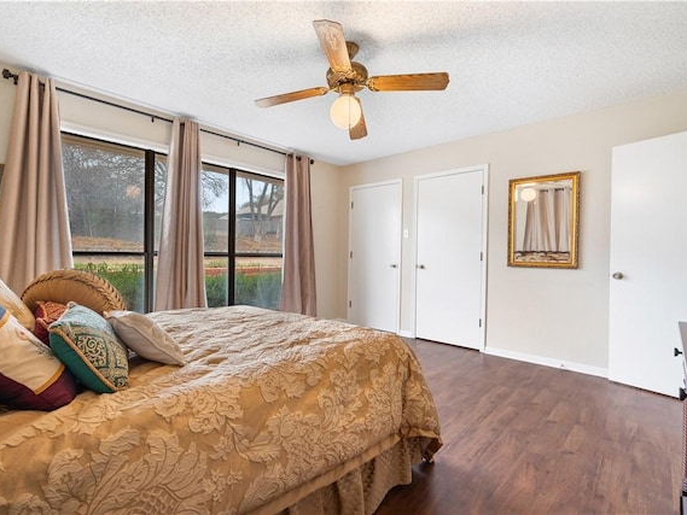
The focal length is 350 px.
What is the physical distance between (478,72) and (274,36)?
1.49m

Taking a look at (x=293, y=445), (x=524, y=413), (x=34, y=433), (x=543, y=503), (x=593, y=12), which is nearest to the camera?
(x=34, y=433)

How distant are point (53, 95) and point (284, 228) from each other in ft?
8.33

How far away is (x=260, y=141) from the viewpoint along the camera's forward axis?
4.22 meters

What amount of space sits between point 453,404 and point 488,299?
1689 mm

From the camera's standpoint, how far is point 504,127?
371 centimetres

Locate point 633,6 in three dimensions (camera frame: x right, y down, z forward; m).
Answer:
(1.55, -1.35, 1.92)

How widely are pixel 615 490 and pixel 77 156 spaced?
423 cm

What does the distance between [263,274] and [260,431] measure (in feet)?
11.5

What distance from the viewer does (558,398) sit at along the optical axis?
105 inches

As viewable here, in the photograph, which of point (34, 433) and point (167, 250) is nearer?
point (34, 433)

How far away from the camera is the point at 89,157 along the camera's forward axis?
301 centimetres

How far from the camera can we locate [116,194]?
3.16 meters

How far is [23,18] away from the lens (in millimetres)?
2023

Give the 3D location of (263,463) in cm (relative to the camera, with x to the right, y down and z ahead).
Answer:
(-25, 64, 108)

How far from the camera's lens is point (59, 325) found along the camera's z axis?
994 mm

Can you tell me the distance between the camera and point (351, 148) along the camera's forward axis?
450 cm

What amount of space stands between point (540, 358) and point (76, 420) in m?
3.80

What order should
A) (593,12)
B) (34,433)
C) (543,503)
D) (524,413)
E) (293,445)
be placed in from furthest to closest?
(524,413) > (593,12) > (543,503) > (293,445) > (34,433)

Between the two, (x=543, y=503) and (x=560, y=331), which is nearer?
(x=543, y=503)

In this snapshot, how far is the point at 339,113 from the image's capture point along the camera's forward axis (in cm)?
233

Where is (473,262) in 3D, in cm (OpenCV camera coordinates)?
(147, 6, 400)

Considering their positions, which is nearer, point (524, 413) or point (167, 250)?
point (524, 413)
